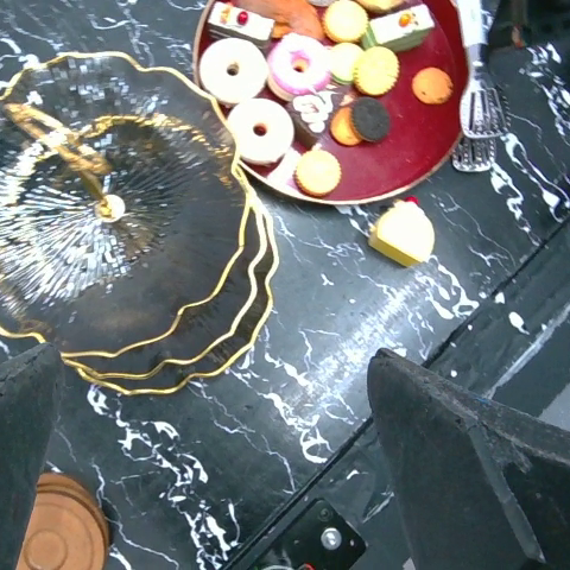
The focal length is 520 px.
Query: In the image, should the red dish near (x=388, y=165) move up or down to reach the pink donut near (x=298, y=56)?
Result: up
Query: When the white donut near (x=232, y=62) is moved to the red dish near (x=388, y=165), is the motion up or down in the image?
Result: down
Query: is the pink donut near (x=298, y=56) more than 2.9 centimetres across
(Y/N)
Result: Y
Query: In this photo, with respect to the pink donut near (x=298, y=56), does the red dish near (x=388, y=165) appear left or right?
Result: right
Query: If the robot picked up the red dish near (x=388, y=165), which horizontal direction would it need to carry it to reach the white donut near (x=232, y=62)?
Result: left
